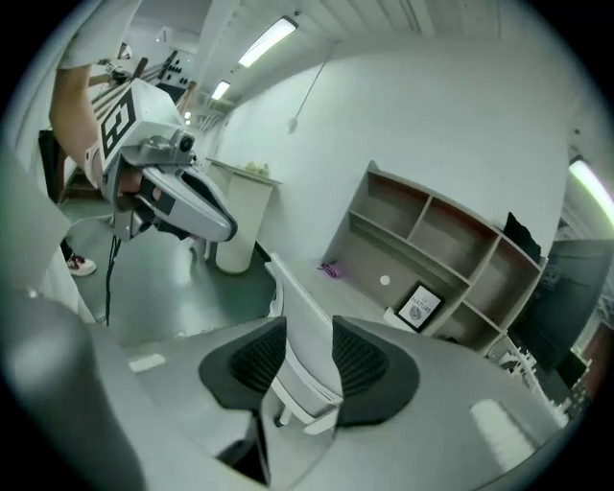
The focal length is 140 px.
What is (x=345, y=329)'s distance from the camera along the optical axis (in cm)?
8.8

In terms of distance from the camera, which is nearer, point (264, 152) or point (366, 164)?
point (366, 164)

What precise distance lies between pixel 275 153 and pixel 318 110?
582 mm

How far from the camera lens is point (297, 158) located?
1.109 m

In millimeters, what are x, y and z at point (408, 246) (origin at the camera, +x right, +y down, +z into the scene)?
(472, 5, 589)

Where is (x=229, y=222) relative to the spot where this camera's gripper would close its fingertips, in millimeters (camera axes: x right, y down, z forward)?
(-67, -76, 24)

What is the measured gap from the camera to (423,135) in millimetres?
510

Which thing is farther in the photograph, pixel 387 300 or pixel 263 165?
pixel 263 165

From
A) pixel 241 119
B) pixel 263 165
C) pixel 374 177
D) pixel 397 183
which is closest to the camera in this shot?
pixel 397 183

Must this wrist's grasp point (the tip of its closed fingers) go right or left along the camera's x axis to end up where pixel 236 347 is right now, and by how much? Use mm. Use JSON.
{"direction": "left", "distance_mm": 26}

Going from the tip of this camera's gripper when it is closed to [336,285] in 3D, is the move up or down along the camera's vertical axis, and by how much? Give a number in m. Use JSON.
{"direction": "down", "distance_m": 0.143}

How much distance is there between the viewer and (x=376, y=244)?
71.2cm

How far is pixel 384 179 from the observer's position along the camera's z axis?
0.611 m

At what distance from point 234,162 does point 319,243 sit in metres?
2.227

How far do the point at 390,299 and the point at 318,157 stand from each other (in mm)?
1030

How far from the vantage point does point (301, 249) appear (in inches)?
42.34

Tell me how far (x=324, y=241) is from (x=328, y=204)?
240 mm

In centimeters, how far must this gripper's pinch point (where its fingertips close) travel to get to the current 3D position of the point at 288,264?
59.8

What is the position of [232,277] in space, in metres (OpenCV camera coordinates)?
(-0.559, 0.242, 1.025)

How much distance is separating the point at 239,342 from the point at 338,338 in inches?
2.73

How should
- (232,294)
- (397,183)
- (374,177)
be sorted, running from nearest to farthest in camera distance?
(397,183)
(374,177)
(232,294)

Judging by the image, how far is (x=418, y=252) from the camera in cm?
54.5

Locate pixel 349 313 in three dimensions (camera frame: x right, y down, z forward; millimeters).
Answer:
(177, 273, 545)

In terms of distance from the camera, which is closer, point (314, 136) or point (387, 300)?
point (387, 300)

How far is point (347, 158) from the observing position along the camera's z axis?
0.813 m

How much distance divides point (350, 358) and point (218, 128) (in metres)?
5.851

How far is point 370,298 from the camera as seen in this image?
70.5 centimetres
